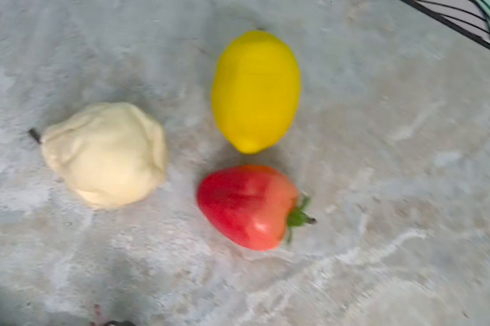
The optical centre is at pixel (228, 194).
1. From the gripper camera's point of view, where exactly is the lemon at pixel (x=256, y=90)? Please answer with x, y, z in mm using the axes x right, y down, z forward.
(23, -76, 277)
